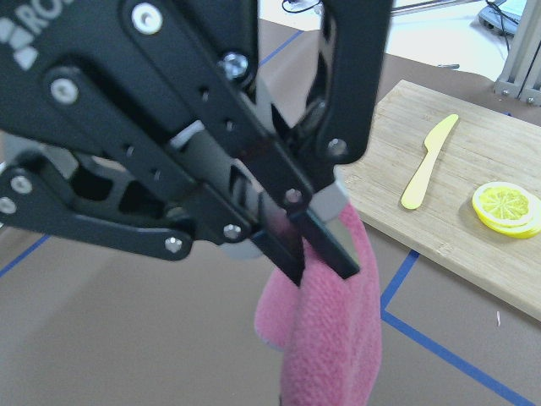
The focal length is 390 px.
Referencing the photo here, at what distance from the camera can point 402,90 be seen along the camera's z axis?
57.3 centimetres

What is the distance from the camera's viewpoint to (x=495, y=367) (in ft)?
1.13

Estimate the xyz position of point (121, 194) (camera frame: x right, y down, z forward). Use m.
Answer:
(-0.045, -0.002, 0.118)

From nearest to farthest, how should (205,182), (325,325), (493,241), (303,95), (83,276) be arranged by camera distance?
1. (205,182)
2. (325,325)
3. (493,241)
4. (83,276)
5. (303,95)

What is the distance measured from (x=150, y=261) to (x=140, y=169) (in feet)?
1.31

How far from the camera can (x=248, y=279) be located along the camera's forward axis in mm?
436

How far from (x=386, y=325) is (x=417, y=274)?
66 millimetres

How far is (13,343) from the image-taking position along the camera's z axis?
43.4cm

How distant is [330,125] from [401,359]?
32.8 centimetres

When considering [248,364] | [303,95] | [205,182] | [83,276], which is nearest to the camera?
[205,182]

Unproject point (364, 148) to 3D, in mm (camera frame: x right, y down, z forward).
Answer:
(25, -14, 104)

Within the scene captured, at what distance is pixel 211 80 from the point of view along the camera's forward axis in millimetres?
85

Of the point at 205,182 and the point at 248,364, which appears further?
the point at 248,364

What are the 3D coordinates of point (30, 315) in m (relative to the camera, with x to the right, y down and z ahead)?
(-0.280, 0.133, 0.453)

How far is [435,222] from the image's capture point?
429 mm

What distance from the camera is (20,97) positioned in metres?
0.09

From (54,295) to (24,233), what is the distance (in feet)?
0.42

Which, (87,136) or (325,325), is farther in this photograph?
(325,325)

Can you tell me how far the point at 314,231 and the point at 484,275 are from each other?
13.14 inches

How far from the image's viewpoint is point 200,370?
383mm

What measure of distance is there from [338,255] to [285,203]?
0.03 meters

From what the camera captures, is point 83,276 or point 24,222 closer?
point 24,222

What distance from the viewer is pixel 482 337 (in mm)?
362
